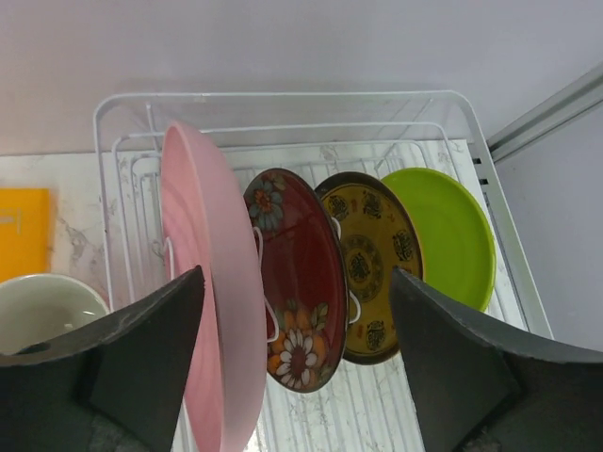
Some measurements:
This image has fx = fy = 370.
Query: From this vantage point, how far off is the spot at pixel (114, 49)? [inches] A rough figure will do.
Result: 9 in
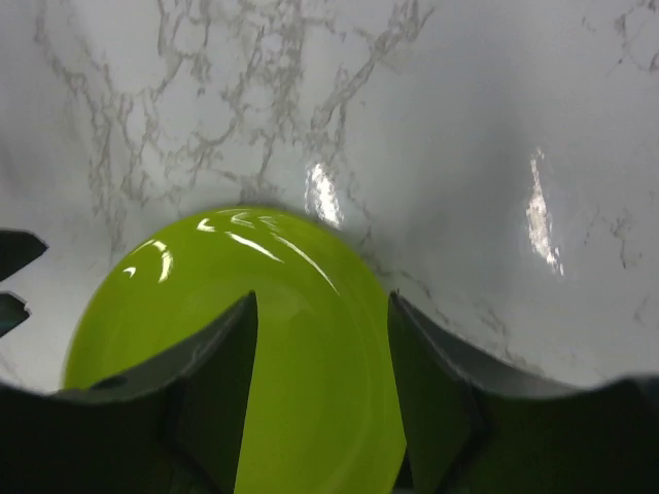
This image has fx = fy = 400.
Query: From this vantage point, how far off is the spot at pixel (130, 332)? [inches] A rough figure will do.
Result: 8 in
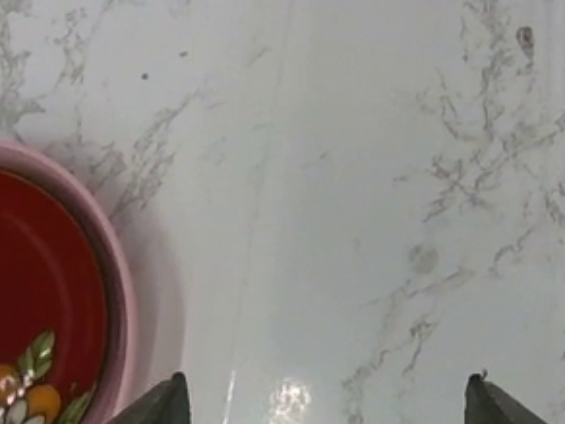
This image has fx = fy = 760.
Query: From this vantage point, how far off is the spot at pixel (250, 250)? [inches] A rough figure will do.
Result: 14 in
